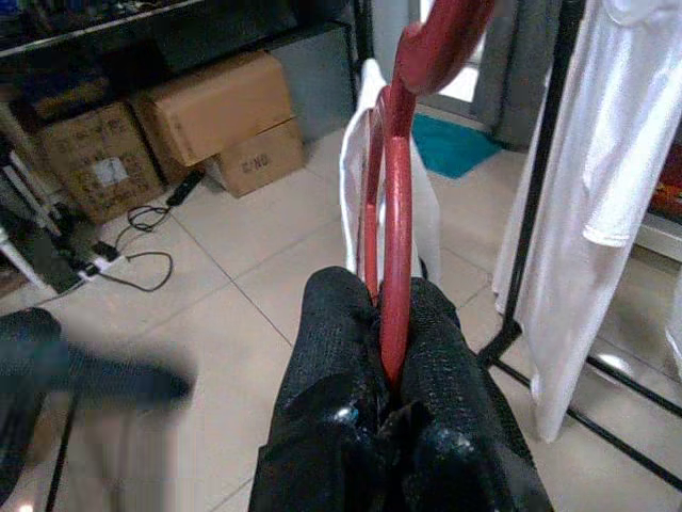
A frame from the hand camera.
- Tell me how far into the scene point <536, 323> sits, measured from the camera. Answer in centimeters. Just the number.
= 82.5
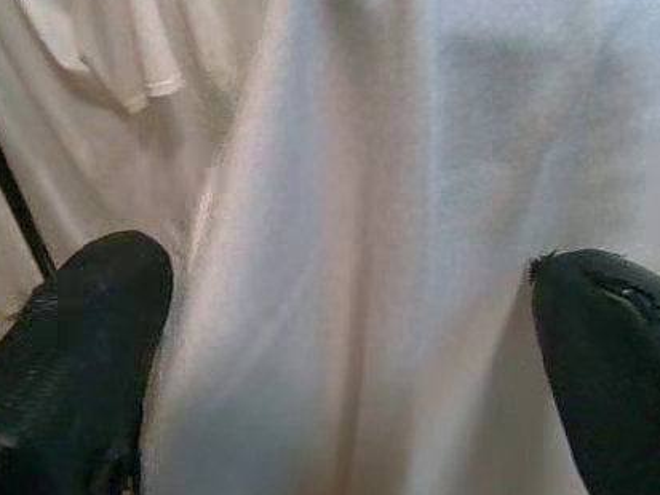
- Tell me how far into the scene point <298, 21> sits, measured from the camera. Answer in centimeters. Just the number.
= 8.6
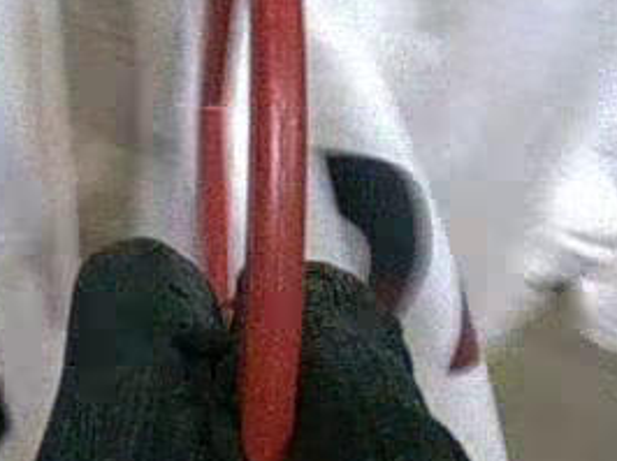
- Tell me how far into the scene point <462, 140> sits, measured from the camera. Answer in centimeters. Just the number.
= 44.8
